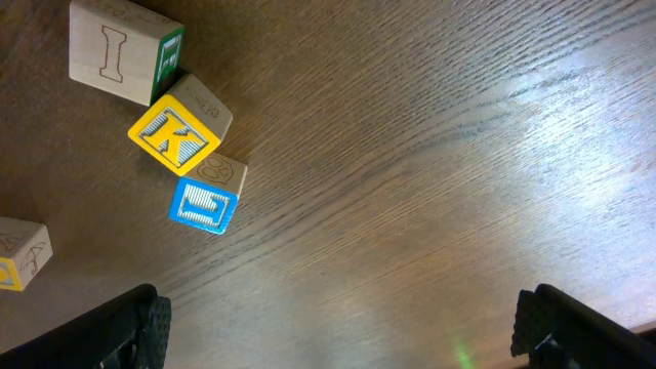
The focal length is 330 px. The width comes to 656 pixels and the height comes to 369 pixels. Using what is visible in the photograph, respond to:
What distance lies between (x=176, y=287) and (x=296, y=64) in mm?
193

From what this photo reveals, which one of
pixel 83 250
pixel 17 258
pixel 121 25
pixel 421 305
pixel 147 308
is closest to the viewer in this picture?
pixel 147 308

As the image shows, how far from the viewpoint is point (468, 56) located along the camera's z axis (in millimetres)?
162

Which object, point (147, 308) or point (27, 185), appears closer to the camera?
point (147, 308)

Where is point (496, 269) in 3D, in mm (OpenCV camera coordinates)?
(134, 67, 258)

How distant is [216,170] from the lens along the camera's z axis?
17.3cm

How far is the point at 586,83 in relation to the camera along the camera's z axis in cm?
17.3

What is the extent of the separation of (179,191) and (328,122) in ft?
0.274

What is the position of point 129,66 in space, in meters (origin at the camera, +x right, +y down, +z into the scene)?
(-0.076, -0.046, 0.128)

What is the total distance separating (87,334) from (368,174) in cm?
15.8

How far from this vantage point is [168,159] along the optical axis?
6.01 inches

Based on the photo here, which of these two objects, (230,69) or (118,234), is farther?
(118,234)

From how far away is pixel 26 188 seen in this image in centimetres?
19.5

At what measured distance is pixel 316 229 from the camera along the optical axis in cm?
22.4

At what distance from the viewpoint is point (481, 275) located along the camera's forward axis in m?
0.261

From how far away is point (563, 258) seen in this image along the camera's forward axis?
0.255 meters

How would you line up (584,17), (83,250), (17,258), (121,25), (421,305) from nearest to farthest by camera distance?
(121,25), (584,17), (17,258), (83,250), (421,305)

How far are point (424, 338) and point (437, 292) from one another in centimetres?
7.1

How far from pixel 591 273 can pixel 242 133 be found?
11.52 inches

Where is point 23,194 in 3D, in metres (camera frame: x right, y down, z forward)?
(-0.181, 0.007, 0.197)

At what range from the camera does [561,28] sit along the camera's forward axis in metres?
0.156

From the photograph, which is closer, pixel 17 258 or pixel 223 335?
pixel 17 258

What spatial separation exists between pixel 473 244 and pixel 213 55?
208mm
